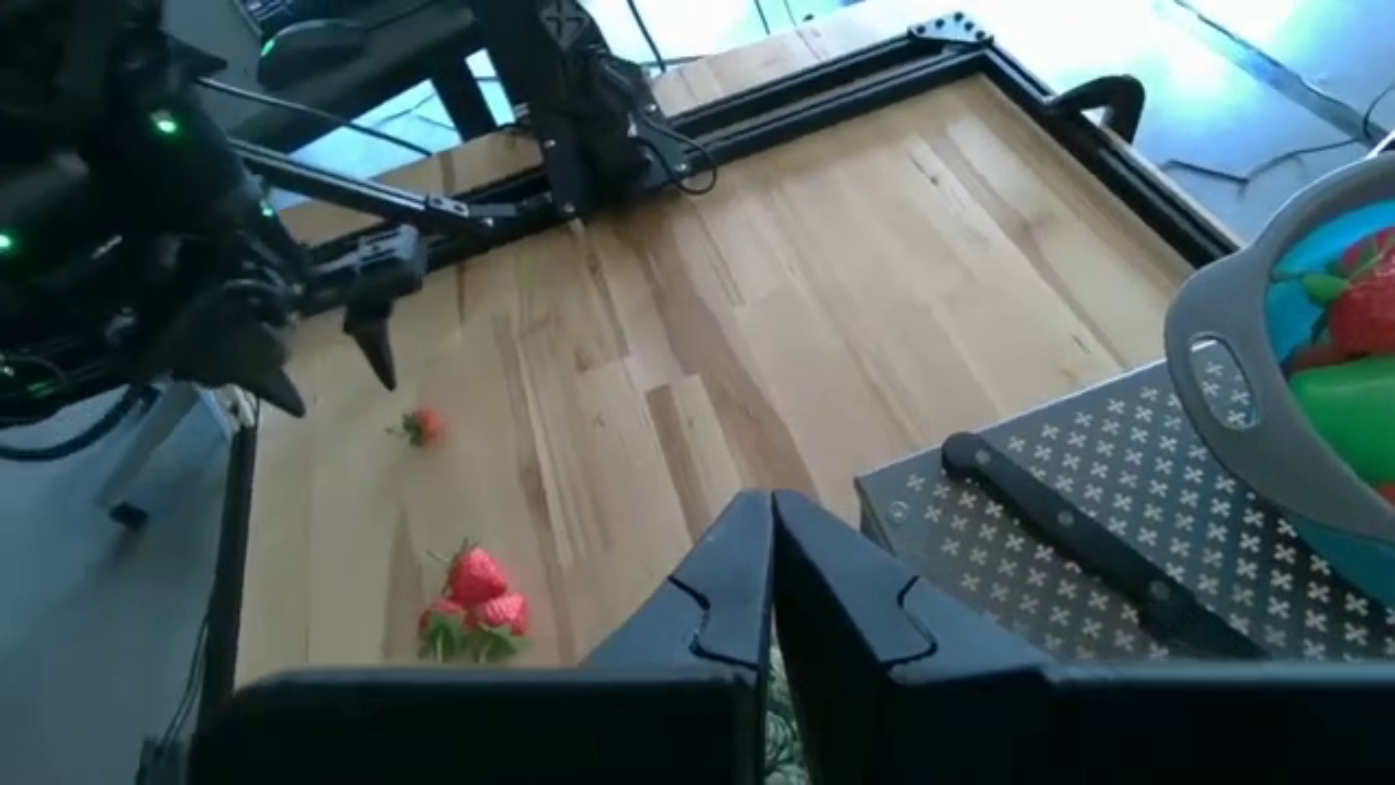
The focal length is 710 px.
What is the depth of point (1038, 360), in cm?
48.5
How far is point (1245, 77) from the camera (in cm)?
186.0
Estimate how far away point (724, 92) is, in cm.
72.9
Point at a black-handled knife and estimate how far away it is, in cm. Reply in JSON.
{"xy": [1180, 622], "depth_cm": 25.1}
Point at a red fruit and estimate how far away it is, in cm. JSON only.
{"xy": [476, 581], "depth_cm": 44.0}
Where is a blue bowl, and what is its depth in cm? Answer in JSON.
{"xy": [1243, 308], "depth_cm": 23.4}
